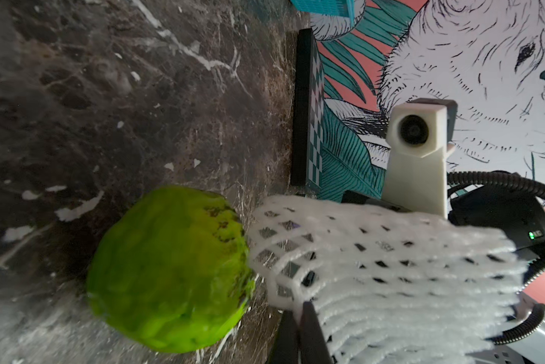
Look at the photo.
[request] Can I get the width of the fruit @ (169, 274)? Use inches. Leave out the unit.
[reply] 2.7
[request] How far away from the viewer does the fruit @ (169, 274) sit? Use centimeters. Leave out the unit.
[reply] 10.1
